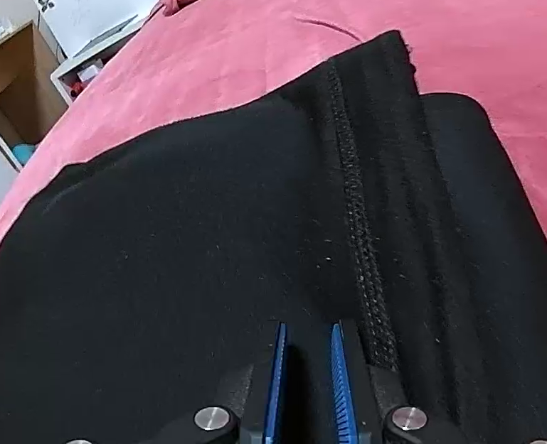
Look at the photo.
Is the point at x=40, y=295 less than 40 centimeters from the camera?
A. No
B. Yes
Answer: B.
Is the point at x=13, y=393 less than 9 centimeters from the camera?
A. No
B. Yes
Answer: A.
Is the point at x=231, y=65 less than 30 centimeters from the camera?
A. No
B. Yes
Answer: A.
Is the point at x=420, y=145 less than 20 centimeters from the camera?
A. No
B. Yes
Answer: B.
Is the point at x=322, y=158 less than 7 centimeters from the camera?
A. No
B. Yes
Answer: A.
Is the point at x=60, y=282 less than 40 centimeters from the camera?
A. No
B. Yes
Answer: B.
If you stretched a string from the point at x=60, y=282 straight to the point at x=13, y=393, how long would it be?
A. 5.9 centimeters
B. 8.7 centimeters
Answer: A.
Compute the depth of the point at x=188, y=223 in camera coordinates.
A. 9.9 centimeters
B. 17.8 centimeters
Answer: B.
